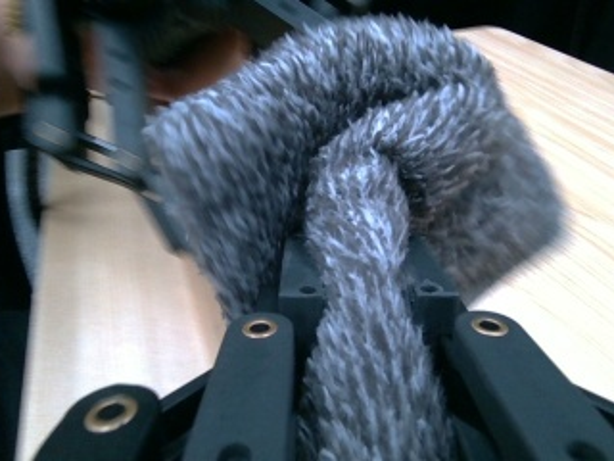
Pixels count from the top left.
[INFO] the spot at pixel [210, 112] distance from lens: 7.8 centimetres
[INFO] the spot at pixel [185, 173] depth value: 7.7 centimetres
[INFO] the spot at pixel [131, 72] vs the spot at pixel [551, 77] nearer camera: the spot at pixel [131, 72]
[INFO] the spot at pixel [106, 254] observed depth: 26.5 centimetres
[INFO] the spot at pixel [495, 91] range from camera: 8.7 centimetres
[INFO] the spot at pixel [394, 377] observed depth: 6.4 centimetres
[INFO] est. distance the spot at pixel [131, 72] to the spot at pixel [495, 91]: 10.2 centimetres
